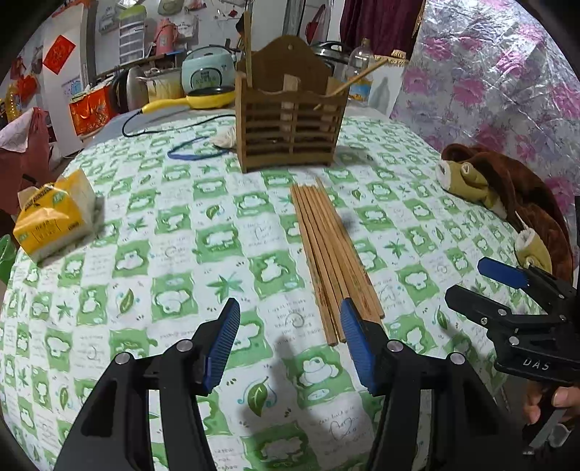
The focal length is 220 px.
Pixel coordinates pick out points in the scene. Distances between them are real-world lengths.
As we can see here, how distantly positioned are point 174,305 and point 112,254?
103mm

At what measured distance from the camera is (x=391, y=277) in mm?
209

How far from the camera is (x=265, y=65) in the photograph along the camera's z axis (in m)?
0.230

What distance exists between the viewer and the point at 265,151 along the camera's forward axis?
0.283 m

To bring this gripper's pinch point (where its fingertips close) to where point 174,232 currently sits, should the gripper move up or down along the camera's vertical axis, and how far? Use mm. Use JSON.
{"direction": "up", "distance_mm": 50}

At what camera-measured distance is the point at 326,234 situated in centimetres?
23.1

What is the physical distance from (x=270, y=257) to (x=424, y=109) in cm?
77.5

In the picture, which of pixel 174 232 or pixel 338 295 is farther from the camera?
pixel 174 232

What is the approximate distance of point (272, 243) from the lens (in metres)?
0.219

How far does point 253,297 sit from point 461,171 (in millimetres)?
438

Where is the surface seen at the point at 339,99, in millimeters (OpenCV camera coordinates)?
(65, -199, 249)

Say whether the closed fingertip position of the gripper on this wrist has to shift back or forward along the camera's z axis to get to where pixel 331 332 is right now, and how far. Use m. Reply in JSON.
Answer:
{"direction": "forward", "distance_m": 0.035}

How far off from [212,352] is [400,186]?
35.4cm

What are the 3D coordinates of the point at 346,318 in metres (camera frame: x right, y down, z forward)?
(0.029, 0.037, 0.109)

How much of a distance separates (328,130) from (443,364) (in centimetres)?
31.2

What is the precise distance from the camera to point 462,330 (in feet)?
0.561

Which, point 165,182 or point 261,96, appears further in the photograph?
point 165,182

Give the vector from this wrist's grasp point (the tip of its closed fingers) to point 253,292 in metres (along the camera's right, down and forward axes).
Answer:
(-0.031, 0.003, 0.053)

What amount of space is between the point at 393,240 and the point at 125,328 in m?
0.289

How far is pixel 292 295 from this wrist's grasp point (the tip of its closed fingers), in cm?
5.5

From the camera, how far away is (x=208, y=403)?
0.120m

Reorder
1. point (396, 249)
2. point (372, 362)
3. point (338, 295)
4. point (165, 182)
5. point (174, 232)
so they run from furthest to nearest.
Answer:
point (165, 182) > point (396, 249) > point (174, 232) > point (338, 295) > point (372, 362)

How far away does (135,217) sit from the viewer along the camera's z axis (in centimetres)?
21.9

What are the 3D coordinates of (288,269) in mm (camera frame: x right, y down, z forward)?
(-2, 21, 202)

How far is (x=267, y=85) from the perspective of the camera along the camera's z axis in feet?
0.826

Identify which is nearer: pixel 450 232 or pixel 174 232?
pixel 174 232

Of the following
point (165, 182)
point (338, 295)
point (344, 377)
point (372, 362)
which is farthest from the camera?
point (165, 182)
